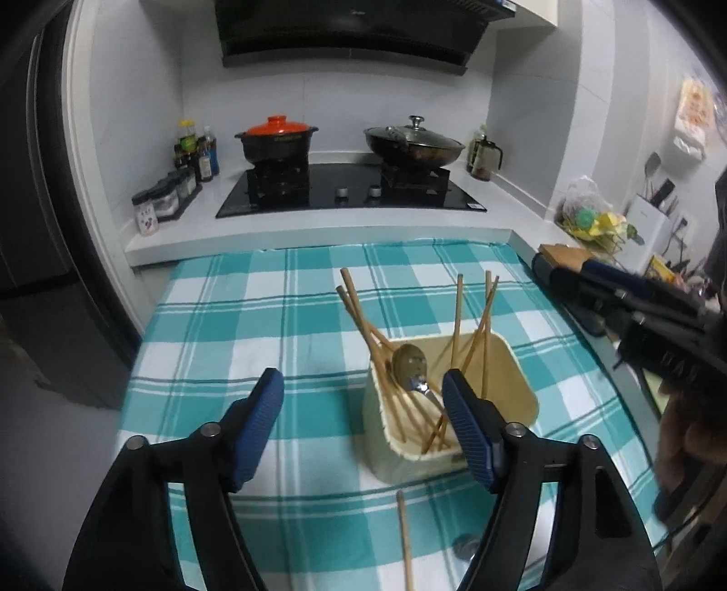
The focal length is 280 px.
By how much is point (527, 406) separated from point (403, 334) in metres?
0.244

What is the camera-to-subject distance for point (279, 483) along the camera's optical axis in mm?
269

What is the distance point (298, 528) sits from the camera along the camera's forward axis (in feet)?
0.756

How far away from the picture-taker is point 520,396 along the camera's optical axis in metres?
0.257

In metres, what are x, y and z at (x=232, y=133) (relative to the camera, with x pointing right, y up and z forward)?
(-0.494, 0.646, 0.857)

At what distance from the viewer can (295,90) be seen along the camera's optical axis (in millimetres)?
801

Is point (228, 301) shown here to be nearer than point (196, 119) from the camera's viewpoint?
Yes

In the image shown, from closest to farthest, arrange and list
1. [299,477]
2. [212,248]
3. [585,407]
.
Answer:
[299,477] → [585,407] → [212,248]

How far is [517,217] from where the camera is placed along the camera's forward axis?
2.471 feet

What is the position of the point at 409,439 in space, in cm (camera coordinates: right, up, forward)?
(6.2, -17.7, 32.6)

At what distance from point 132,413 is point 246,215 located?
1.684ft

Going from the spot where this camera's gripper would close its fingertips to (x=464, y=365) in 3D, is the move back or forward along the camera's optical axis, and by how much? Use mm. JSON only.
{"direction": "forward", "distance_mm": 179}

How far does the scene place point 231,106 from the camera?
78.3 cm

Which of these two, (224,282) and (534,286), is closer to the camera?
(224,282)

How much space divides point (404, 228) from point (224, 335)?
1.464 ft

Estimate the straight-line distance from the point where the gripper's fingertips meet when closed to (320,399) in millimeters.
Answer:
257

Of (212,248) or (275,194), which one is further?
(275,194)

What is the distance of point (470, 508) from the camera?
25.1cm

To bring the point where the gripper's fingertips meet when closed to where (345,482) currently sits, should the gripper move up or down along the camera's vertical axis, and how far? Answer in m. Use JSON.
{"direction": "down", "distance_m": 0.176}

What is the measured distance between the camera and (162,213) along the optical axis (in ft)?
1.939

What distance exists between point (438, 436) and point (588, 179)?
36.58 inches

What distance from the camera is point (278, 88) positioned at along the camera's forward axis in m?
0.782

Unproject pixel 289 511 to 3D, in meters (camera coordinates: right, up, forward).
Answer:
(-0.081, -0.237, 0.245)

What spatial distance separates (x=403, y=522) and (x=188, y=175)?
3.216 feet

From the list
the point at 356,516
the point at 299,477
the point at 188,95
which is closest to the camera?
the point at 356,516

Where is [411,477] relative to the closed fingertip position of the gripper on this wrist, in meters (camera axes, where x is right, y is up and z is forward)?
(0.055, -0.154, 0.125)

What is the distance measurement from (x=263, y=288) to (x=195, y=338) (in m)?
0.164
